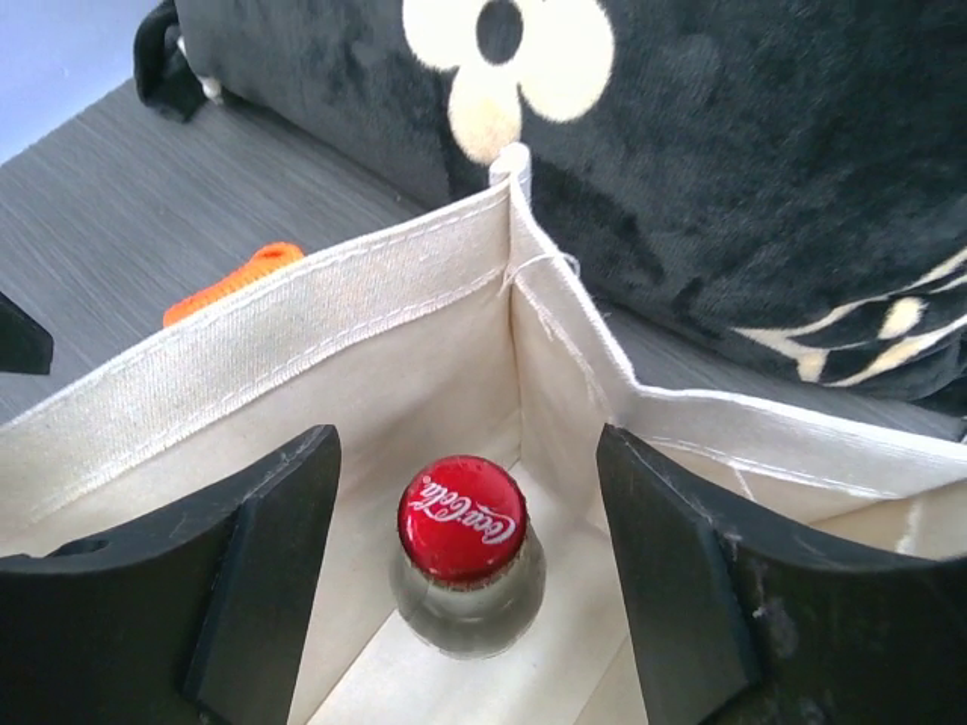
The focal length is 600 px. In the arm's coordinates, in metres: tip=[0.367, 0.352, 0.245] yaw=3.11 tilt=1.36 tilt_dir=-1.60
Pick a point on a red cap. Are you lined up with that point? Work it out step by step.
Red cap: at (461, 520)
Going straight down, the gripper lands at: (473, 578)
Error right in the picture ~ -0.001 m
Error up in the picture ~ -0.025 m (measured in the arm's xy plane; from this camera angle, the point appears above the landing spot)
Picture right, in the arm's axes = (cos(yaw), sin(yaw)) = (cos(3.11), sin(3.11)) = (-1.000, 0.032)
Picture up, in the arm's axes = (-sin(yaw), cos(yaw)) = (-0.032, -1.000)
Move = error right * picture right + error up * picture up = -0.001 * (-1.000, 0.032) + (-0.025) * (-0.032, -1.000) = (0.002, 0.025) m
Target = tip + move = (0.367, 0.352) + (0.002, 0.025) = (0.369, 0.377) m
Distance to move = sqrt(0.002**2 + 0.025**2) = 0.025 m
Lined up (within 0.02 m)? 0.025 >= 0.02, so no
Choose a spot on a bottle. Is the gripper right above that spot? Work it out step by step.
Bottle: at (469, 573)
Going straight down, the gripper lands at: (473, 578)
Error right in the picture ~ 0.001 m
Error up in the picture ~ -0.035 m
Picture right, in the arm's axes = (cos(yaw), sin(yaw)) = (cos(3.11), sin(3.11)) = (-1.000, 0.032)
Picture up, in the arm's axes = (-sin(yaw), cos(yaw)) = (-0.032, -1.000)
Move = error right * picture right + error up * picture up = 0.001 * (-1.000, 0.032) + (-0.035) * (-0.032, -1.000) = (0.000, 0.035) m
Target = tip + move = (0.367, 0.352) + (0.000, 0.035) = (0.367, 0.387) m
Distance to move = sqrt(0.000**2 + 0.035**2) = 0.035 m
Lined up (within 0.02 m)? 0.035 >= 0.02, so no
